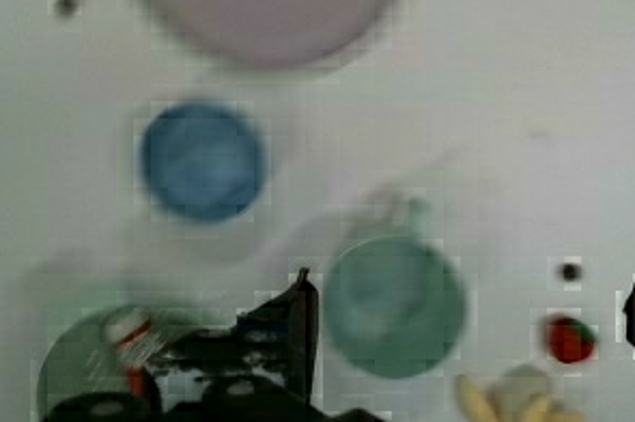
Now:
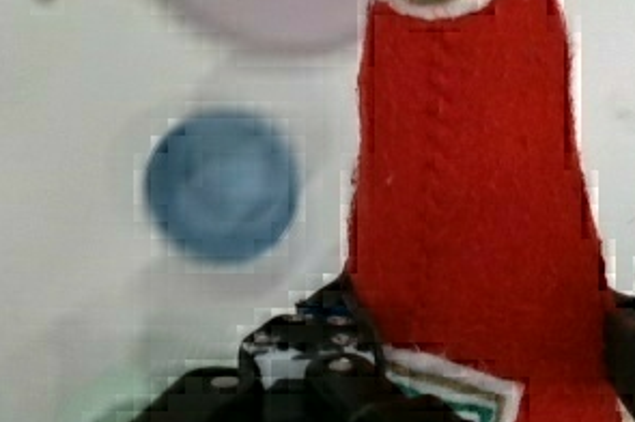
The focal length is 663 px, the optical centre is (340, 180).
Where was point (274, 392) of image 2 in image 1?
on the gripper
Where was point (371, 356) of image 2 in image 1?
on the gripper
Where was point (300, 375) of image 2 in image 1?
on the gripper
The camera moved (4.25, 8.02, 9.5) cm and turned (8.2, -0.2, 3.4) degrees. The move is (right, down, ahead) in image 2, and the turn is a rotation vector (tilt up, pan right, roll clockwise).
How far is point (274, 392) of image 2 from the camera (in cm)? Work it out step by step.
Match in image 1: it moves with the camera, so can't triangulate
Estimated depth ≈ 10.7 cm
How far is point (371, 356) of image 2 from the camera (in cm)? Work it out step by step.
Match in image 1: it moves with the camera, so can't triangulate
Estimated depth ≈ 11.4 cm
